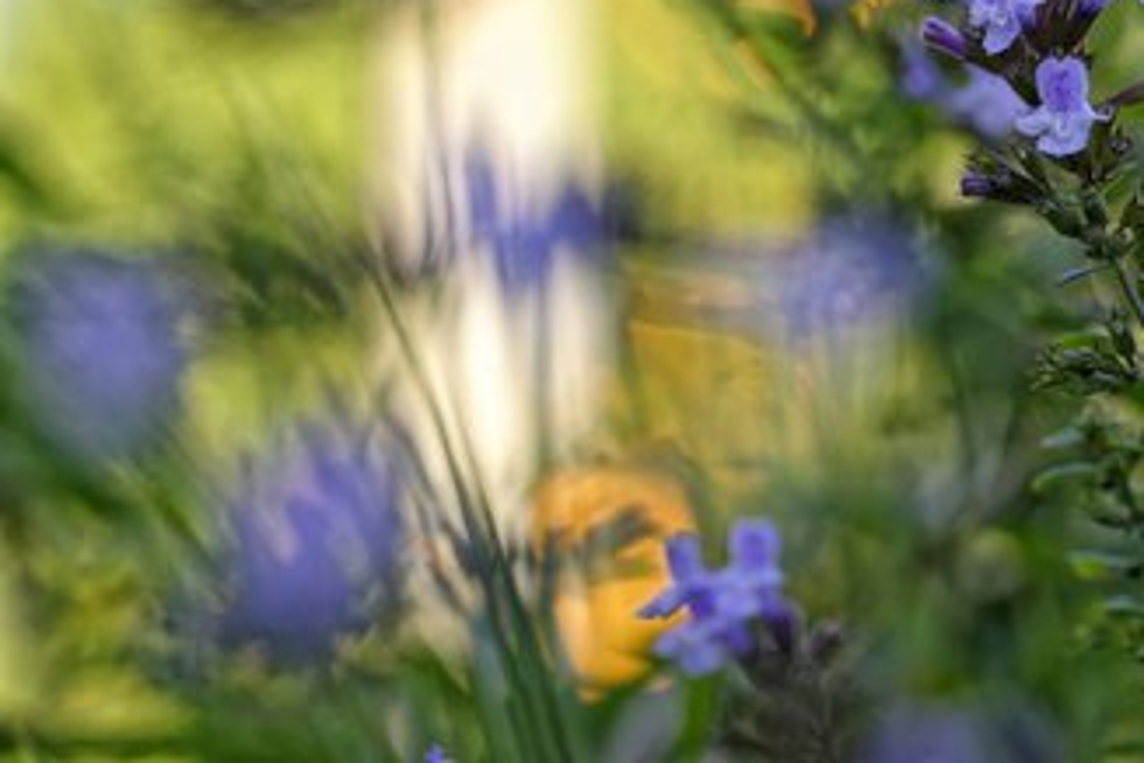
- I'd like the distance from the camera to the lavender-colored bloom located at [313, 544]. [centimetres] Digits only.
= 54.4
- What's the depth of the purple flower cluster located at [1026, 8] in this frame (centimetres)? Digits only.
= 45.9
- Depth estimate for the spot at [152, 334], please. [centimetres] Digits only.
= 60.7
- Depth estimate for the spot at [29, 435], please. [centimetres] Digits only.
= 59.9
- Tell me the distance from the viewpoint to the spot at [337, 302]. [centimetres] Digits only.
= 57.0
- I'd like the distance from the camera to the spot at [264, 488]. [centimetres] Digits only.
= 55.9
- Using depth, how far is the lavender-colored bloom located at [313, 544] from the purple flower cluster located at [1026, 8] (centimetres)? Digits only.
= 15.0
